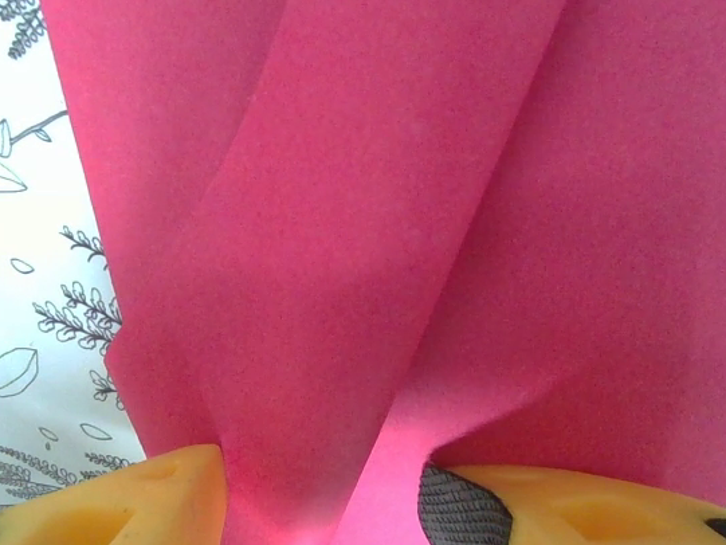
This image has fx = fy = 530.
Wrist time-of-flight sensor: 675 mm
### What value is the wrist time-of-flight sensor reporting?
675 mm

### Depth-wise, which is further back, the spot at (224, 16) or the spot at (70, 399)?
The spot at (70, 399)

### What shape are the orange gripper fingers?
They are elongated, with hollow openings in them.

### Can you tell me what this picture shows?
A close-up of folded pink material over a white surface printed with dark leafy line drawings, with two orange gripper fingers at the bottom edge.

